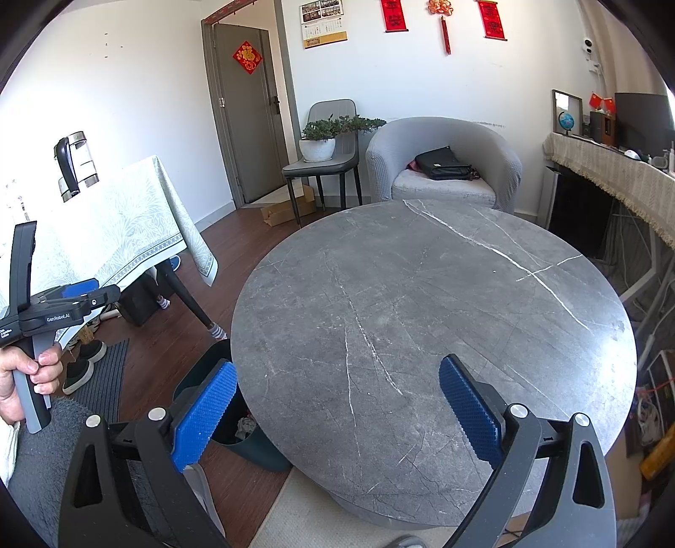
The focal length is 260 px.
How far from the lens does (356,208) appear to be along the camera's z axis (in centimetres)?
44.7

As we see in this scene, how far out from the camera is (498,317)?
0.204 meters

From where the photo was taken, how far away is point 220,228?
2001mm

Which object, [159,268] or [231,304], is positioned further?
[231,304]

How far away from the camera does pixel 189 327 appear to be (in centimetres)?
102.6

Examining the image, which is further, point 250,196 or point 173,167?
point 250,196

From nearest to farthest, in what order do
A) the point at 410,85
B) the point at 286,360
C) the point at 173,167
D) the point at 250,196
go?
1. the point at 286,360
2. the point at 410,85
3. the point at 173,167
4. the point at 250,196

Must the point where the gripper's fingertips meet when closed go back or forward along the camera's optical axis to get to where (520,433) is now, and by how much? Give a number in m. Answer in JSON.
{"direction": "back", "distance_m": 0.077}

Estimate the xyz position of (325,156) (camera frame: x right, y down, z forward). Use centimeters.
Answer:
(-6.5, -76.7, 142.2)

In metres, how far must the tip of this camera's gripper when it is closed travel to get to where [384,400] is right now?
0.062

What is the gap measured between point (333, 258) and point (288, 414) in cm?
20.2

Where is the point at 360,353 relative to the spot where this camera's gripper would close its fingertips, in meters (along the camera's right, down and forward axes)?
(0.018, 0.018, 0.069)

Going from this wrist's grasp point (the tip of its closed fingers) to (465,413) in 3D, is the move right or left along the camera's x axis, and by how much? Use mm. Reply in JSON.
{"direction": "right", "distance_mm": 47}

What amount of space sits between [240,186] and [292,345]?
248.8 centimetres

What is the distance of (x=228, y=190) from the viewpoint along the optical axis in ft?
7.307

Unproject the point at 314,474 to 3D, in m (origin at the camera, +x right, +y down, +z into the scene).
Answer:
(-0.013, 0.114, 0.124)

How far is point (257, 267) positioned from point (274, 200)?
224.6 cm

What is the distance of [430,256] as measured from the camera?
0.298 meters

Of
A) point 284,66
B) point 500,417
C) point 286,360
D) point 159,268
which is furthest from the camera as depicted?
point 284,66

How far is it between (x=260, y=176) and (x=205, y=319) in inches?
81.92

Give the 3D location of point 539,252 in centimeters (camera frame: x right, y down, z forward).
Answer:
(28.2, -4.5, 27.7)

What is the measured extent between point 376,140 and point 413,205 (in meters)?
0.808

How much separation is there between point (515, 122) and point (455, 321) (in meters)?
1.662

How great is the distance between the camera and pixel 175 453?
0.178ft

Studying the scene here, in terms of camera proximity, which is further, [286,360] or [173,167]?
[173,167]

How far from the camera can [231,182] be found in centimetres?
222.6

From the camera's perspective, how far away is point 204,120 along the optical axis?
1723 millimetres
